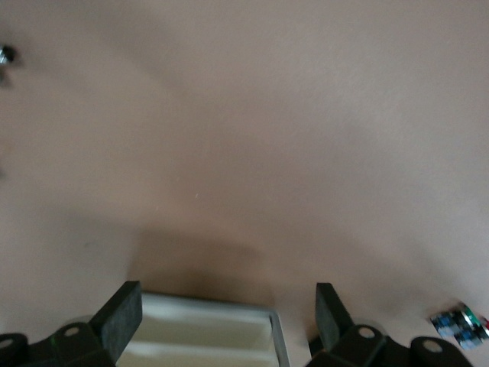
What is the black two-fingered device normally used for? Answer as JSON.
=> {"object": "gripper", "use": "grasping and holding objects"}
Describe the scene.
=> A mostly bare, pale beige-pink surface fills the view, with soft shadows across it. Two black gripper fingers reach in from the bottom, with a whitish, grey-rimmed object between them. A small shiny multicoloured item sits near the right edge, and a small dark item is partly visible at the upper left.
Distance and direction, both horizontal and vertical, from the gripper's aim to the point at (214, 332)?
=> left by 51 mm, down by 242 mm
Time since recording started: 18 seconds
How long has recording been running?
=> Recording has been running for 18 seconds.
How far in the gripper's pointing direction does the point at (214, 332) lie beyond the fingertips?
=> 363 mm
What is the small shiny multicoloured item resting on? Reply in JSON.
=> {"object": "small shiny multicoloured item", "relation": "on", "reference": "pale beige-pink surface"}
